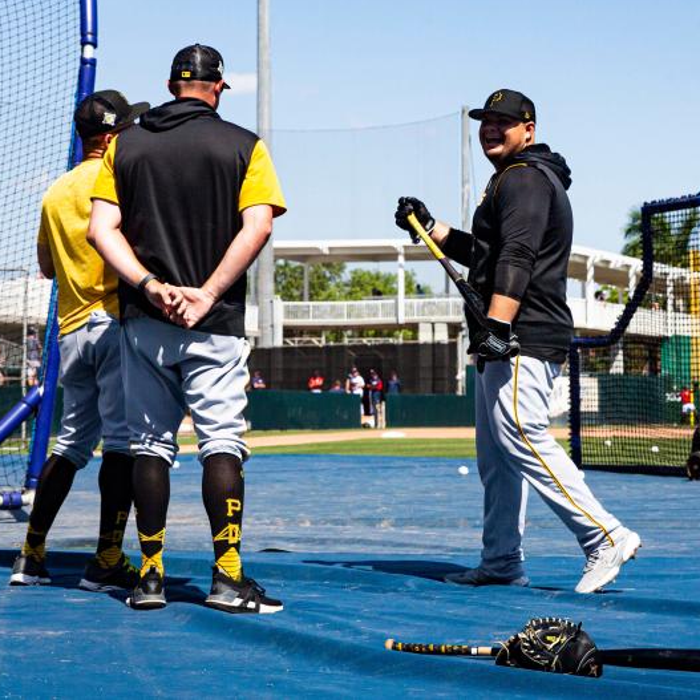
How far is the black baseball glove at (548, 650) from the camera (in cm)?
340.4
